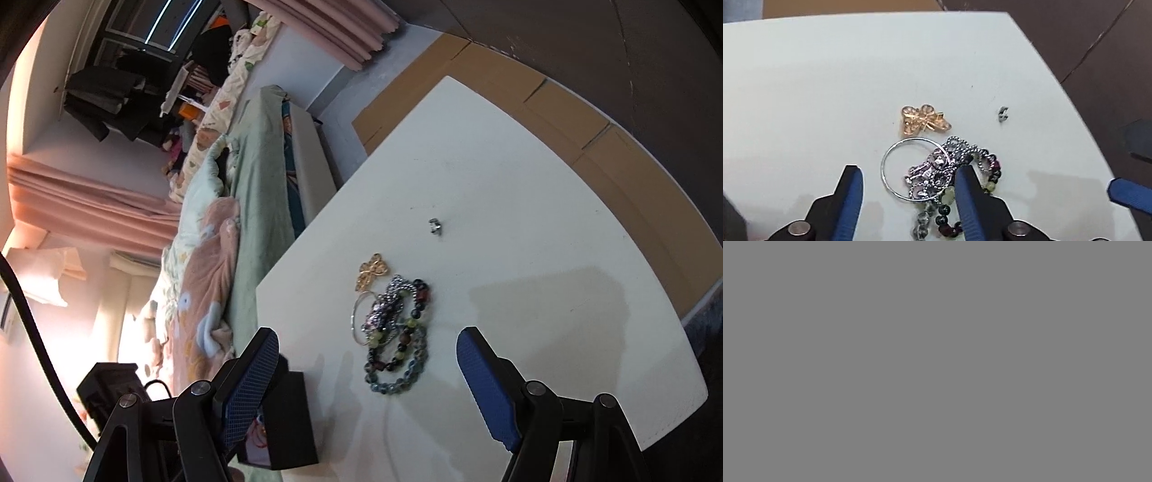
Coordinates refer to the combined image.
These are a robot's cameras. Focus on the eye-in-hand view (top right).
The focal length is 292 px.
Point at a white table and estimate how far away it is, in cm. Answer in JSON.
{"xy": [763, 99], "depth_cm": 20.6}
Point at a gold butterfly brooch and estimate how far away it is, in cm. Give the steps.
Location: (925, 121)
Edges: (901, 122), (944, 116)
Apparent span = sqrt((944 - 901)^2 + (122 - 116)^2) = 43 px
Physical span ≈ 3.6 cm
Distance from the camera = focal length * physical span / apparent span = 292 * 3.6 / 43 = 24.4 cm
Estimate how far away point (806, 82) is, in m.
0.226
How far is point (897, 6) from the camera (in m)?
1.071
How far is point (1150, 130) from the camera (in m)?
0.099
